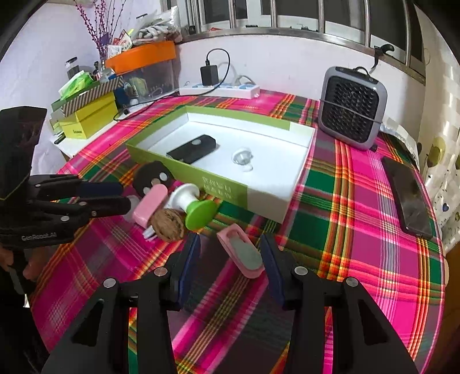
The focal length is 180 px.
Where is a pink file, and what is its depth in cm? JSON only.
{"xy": [243, 253], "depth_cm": 12.5}
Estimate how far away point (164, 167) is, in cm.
20.1
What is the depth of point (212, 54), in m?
0.475
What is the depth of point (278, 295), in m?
0.069
